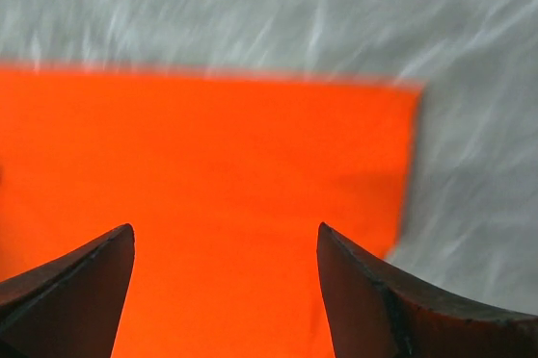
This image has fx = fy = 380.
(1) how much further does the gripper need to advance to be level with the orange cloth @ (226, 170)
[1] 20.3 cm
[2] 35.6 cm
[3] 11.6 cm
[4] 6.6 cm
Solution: [3]
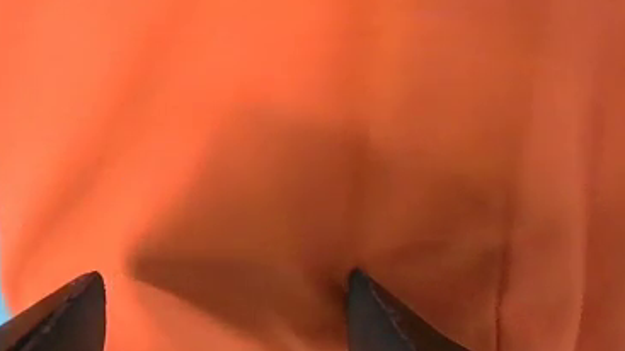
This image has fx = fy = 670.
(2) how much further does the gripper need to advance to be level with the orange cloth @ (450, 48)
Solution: 1.7 cm
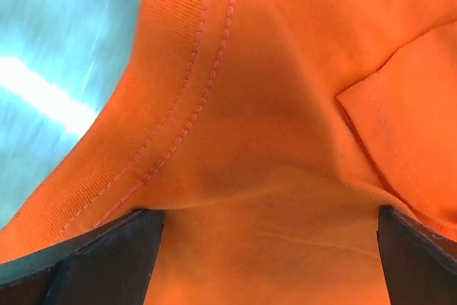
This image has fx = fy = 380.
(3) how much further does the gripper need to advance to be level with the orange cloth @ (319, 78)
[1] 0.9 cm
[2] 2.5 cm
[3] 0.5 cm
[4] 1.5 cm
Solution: [2]
